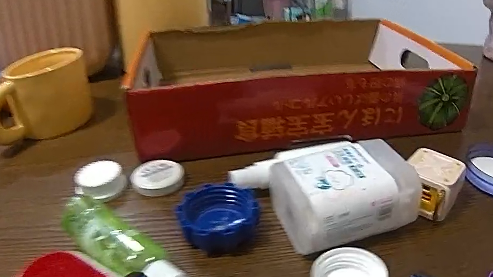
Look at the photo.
Since the box at [208, 91] won't move, the white bottle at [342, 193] must go to the left in the image to meet it.
the depth move for the yellow mug to reach the white bottle, relative to the camera, is closer
The photo shows the box at [208, 91], relative to the yellow mug, on the right.
Along the image's vertical axis, the white bottle is displaced from the box at [208, 91] in this direction: down.
the on-screen vertical direction for getting the yellow mug to the white bottle is down
